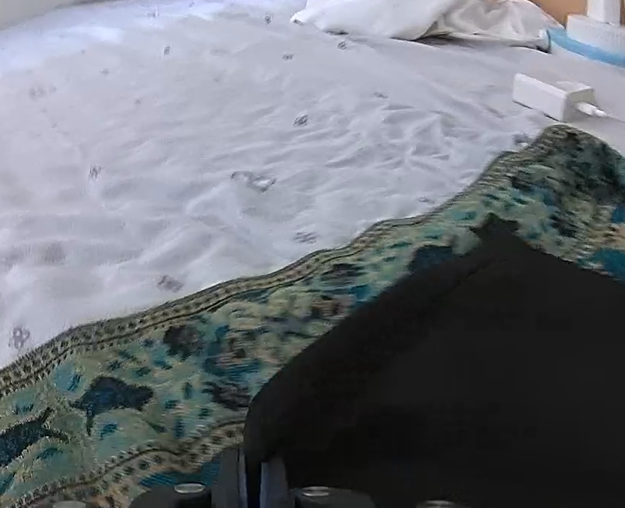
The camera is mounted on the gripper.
**Guess how far the spot at (463,211) is from the lens.**
297 mm.

**Guess how far the spot at (213,445) is from the lens.**
190 mm.

**Guess how far the spot at (529,504) is from the lens.**
146 mm.

